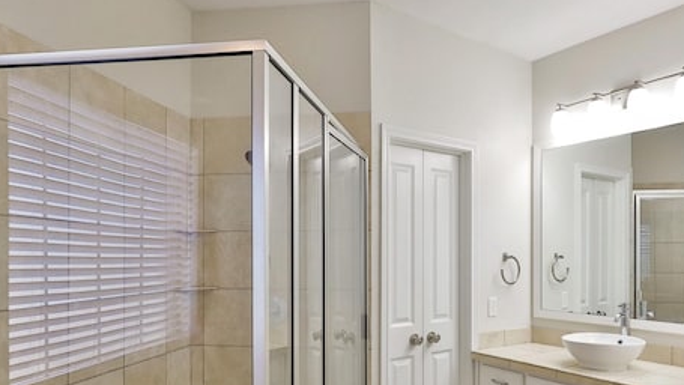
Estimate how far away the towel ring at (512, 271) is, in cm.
320.9
